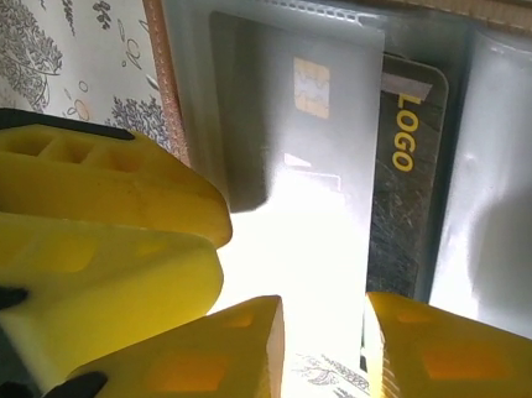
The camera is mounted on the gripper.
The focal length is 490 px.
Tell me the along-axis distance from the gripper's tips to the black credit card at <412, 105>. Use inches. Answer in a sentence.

Along the gripper's pointing direction, the black credit card at <412, 105> lies ahead of the fingertips by 0.5 inches.

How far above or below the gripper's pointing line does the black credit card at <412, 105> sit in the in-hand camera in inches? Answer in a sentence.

In the gripper's frame, the black credit card at <412, 105> sits relative to its pointing line, up or down, at 1.5 inches up.

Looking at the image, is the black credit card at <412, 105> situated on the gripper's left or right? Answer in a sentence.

The lateral correction needed for the black credit card at <412, 105> is to the right.

